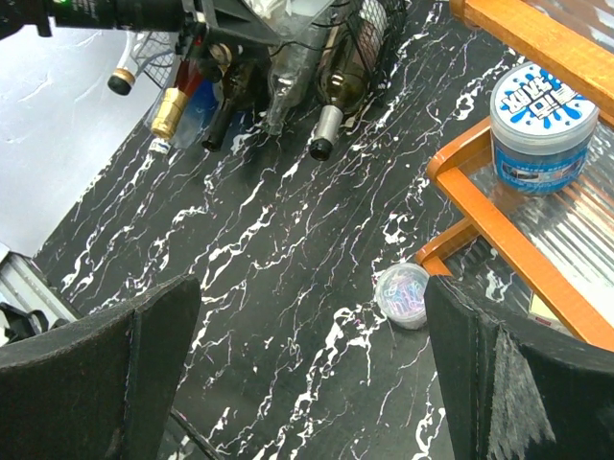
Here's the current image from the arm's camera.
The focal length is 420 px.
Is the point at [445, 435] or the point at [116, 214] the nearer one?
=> The point at [445, 435]
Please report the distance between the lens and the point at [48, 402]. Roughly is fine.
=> Roughly 7 centimeters
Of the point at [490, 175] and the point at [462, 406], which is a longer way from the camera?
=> The point at [490, 175]
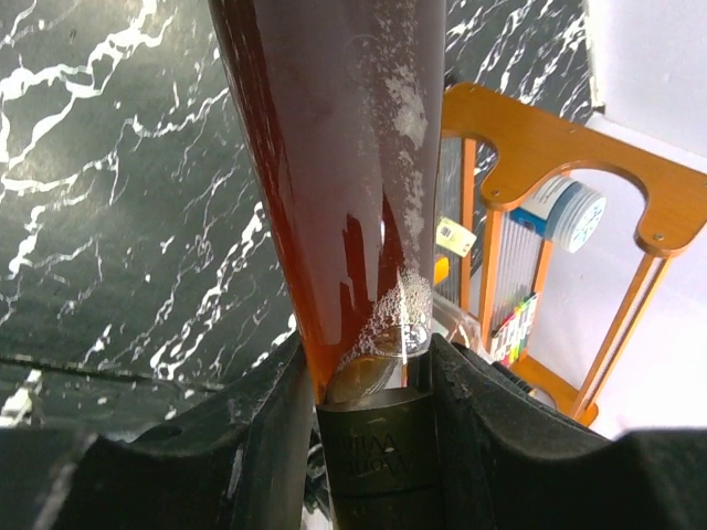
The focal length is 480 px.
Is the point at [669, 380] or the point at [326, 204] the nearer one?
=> The point at [326, 204]
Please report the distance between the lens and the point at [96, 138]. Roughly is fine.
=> Roughly 34 centimeters
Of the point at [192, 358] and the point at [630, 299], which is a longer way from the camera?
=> The point at [192, 358]
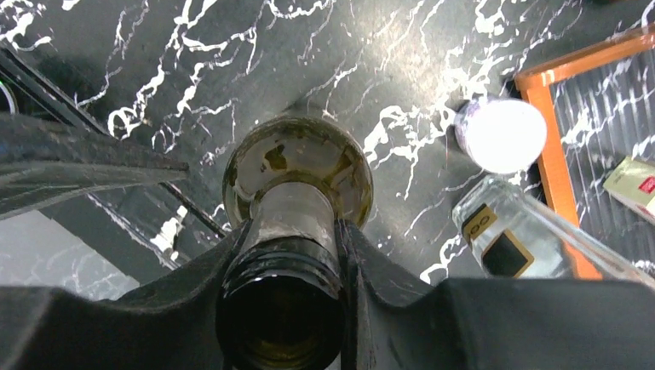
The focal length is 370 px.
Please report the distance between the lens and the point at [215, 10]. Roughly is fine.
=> Roughly 33 centimeters
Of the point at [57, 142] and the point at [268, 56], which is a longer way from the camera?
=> The point at [268, 56]
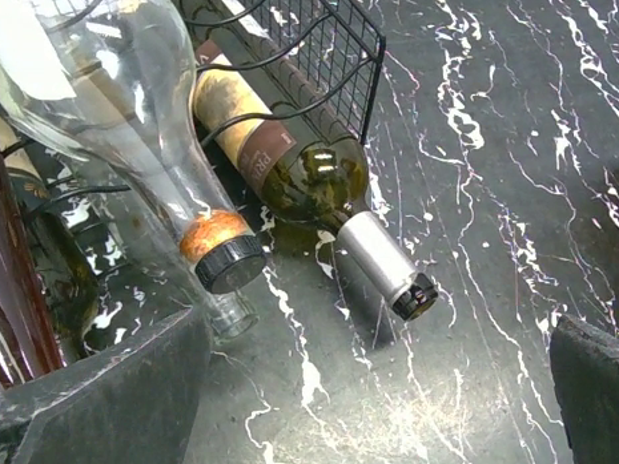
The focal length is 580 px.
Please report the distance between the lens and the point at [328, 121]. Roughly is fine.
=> Roughly 38 centimeters
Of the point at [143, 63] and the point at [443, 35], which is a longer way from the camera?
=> The point at [443, 35]
